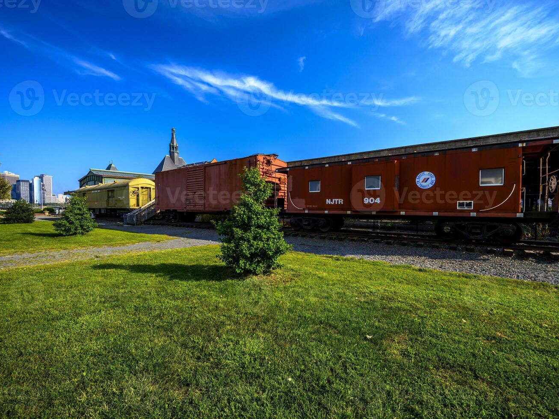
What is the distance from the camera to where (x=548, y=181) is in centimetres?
821

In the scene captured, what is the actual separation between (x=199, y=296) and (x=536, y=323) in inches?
196

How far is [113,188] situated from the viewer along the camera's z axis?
2557cm

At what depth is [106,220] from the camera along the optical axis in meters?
25.4

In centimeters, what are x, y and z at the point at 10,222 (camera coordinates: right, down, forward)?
(-2233, 113, 2092)

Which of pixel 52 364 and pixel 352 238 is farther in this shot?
pixel 352 238

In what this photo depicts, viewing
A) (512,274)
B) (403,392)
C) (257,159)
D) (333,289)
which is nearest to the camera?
(403,392)

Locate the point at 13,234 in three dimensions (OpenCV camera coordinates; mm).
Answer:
(-14273, 1331, 13539)

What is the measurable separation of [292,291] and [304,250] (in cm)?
452

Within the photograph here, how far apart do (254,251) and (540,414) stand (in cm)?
413

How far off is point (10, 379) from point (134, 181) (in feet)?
82.9

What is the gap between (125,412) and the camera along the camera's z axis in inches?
76.6

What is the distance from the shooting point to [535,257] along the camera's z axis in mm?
7215

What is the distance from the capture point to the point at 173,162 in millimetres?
72381

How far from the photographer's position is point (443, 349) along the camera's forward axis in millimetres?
2726

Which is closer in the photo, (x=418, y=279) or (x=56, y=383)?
(x=56, y=383)

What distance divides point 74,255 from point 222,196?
852cm

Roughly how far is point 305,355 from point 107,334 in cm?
240

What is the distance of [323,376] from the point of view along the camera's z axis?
2.30 metres

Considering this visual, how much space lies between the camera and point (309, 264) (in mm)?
6583

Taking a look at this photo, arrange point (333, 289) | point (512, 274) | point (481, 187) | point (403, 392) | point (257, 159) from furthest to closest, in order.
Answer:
point (257, 159)
point (481, 187)
point (512, 274)
point (333, 289)
point (403, 392)

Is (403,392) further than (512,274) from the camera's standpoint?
No

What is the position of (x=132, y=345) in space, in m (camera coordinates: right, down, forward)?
(-1.65, 1.53, 2.80)
